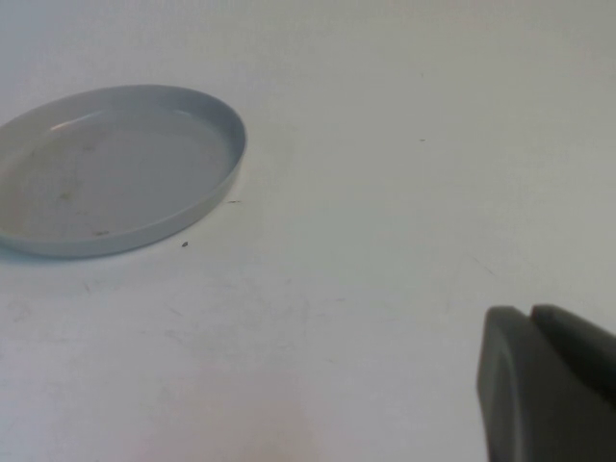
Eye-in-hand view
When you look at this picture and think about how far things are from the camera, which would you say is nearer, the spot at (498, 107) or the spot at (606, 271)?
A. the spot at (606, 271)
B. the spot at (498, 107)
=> A. the spot at (606, 271)
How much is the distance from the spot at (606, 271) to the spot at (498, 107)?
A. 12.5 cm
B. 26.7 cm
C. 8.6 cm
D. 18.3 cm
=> D. 18.3 cm
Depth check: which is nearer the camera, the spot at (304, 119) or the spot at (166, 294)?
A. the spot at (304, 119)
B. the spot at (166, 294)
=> B. the spot at (166, 294)
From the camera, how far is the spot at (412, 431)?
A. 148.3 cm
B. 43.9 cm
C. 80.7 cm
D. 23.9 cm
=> D. 23.9 cm
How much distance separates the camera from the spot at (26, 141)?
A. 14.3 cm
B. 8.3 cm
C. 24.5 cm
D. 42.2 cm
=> D. 42.2 cm
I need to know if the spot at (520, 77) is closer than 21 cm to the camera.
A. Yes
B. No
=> B. No
